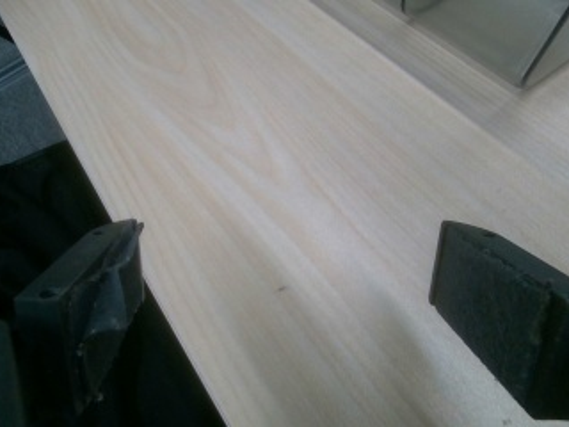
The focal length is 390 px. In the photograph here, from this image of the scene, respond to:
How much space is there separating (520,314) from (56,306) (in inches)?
3.09

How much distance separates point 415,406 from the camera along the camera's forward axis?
4.56 inches

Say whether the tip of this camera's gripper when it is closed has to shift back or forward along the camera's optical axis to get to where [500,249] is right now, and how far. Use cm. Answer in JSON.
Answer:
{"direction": "back", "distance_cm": 3.2}

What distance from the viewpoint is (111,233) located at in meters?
0.083

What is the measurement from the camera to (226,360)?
12.4 centimetres

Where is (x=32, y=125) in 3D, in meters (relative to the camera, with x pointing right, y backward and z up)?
(-0.701, -1.014, 0.246)

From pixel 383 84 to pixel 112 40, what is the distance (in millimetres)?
142

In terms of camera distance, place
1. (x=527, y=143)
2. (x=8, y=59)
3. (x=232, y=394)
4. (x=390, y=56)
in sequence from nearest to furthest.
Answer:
(x=232, y=394) < (x=527, y=143) < (x=390, y=56) < (x=8, y=59)

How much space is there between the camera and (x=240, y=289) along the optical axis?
0.134 metres

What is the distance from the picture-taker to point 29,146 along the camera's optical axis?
98.2cm

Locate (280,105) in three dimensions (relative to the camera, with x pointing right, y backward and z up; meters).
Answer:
(-0.002, -0.169, 0.047)

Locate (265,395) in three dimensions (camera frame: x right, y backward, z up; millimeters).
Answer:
(-6, -119, -56)

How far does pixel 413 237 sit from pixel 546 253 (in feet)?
0.135

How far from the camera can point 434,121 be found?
15.9 cm

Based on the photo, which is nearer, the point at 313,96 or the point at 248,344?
the point at 248,344

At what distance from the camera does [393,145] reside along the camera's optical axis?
0.155 metres

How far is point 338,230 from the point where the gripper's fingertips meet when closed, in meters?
0.035

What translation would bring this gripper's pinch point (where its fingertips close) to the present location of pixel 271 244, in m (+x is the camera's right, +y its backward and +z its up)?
(-0.004, -0.028, -0.005)

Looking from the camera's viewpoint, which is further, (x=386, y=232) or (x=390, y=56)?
(x=390, y=56)

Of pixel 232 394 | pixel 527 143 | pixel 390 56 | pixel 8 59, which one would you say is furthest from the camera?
pixel 8 59

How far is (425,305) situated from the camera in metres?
0.128

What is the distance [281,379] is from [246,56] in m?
0.143

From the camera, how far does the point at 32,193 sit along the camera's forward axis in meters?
0.269

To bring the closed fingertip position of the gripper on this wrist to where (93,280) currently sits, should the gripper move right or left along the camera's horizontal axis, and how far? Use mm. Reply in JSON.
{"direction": "left", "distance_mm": 33}

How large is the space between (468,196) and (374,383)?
0.073 meters

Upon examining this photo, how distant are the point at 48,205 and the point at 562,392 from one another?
0.965 ft

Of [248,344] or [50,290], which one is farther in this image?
[248,344]
